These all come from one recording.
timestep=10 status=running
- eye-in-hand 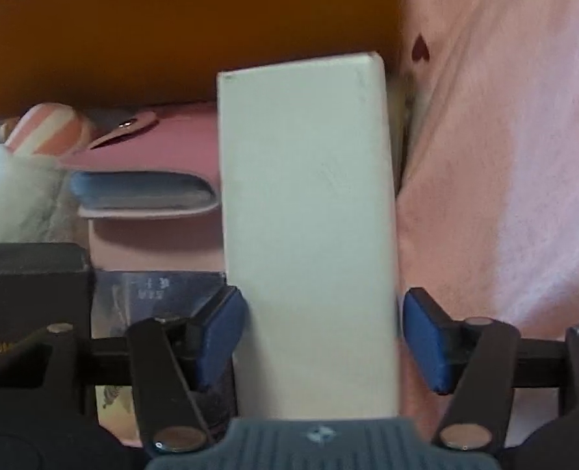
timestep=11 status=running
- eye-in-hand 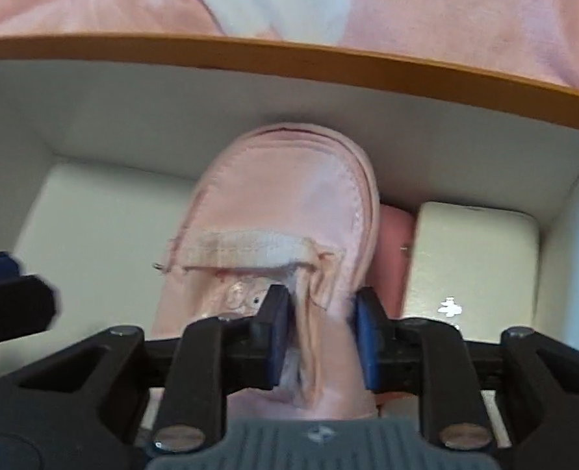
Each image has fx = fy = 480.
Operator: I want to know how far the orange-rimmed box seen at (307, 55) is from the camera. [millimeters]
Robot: about 148 millimetres
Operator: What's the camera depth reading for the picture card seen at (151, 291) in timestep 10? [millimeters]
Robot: about 174 millimetres
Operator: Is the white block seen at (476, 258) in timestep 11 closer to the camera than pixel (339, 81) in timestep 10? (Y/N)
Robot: N
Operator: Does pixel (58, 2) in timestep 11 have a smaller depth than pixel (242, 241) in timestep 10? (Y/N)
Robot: N
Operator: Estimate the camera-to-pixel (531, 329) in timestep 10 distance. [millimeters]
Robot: about 139 millimetres
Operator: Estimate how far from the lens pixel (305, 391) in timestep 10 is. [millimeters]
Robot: about 130 millimetres
